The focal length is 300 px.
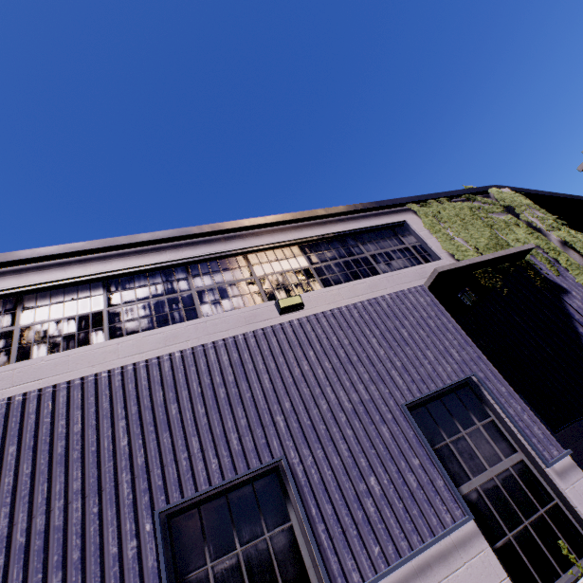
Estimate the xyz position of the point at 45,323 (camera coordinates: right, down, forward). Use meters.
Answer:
(-3.94, 0.51, 4.90)

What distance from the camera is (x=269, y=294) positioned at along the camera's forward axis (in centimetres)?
587

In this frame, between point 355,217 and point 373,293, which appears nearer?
point 373,293

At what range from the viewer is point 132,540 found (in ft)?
10.7

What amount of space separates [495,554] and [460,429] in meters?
1.46

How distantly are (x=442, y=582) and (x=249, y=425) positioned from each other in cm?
279

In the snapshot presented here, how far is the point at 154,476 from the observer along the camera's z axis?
12.0 feet

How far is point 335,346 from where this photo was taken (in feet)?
16.8

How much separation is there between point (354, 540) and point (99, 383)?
386 centimetres

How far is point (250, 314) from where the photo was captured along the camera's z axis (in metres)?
5.33

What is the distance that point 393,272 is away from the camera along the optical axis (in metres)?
6.49

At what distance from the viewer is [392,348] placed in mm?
5247

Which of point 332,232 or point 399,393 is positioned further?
point 332,232

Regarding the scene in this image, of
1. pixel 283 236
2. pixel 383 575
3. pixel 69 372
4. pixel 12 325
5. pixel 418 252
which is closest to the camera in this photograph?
pixel 383 575

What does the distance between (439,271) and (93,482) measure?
20.7 ft

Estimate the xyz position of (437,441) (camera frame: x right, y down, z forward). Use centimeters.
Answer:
(218, 223, 447)

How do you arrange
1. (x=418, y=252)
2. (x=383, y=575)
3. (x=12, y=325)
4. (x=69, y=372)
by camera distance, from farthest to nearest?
(x=418, y=252)
(x=12, y=325)
(x=69, y=372)
(x=383, y=575)

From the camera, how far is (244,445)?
3982mm

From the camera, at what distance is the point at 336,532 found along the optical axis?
350 centimetres

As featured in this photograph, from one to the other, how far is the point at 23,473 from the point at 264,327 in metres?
3.46

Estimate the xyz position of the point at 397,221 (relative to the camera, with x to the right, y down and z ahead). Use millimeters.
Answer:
(2722, -1798, 7752)

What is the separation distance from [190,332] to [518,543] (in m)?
5.33

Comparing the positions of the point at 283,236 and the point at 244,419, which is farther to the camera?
the point at 283,236
